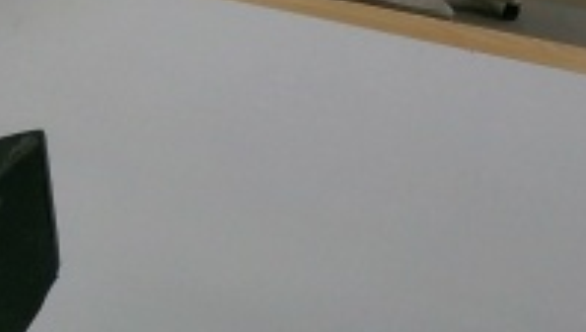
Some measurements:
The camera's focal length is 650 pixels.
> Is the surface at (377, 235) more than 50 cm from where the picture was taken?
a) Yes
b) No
b
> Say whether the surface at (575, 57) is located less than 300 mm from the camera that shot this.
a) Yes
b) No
b
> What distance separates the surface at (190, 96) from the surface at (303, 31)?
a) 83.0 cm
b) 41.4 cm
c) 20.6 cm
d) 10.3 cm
d
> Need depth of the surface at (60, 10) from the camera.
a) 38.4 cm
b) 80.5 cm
a
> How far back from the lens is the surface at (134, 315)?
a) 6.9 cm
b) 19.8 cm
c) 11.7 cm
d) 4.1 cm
b
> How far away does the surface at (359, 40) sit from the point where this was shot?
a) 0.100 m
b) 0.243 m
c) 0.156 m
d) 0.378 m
d
